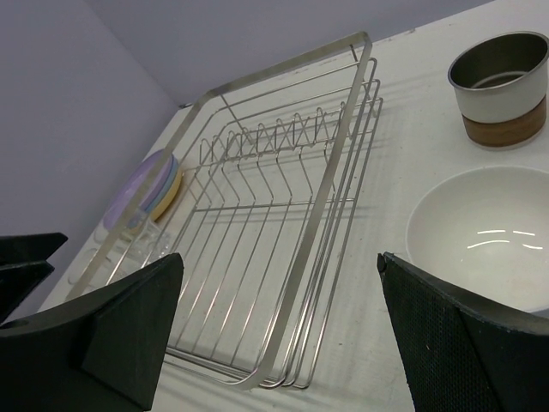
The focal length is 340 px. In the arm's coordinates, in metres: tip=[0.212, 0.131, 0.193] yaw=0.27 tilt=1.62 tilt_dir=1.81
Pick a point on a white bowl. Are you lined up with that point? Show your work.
White bowl: at (477, 232)
Spot straight below the gripper: (402, 370)
Gap right in the picture ~ 0.092 m
Gap up in the picture ~ 0.101 m
Picture right, in the arm's axes = (cos(yaw), sin(yaw)) = (cos(0.27), sin(0.27)) = (0.964, 0.267)
Picture up, in the arm's axes = (-sin(yaw), cos(yaw)) = (-0.267, 0.964)
Move = gap right * picture right + gap up * picture up = 0.092 * (0.964, 0.267) + 0.101 * (-0.267, 0.964) = (0.062, 0.122) m
Goal = tip + move = (0.212, 0.131) + (0.062, 0.122) = (0.274, 0.253) m
Length of the move = sqrt(0.062**2 + 0.122**2) = 0.137 m
Lined up (within 0.02 m)? 0.137 >= 0.02, so no
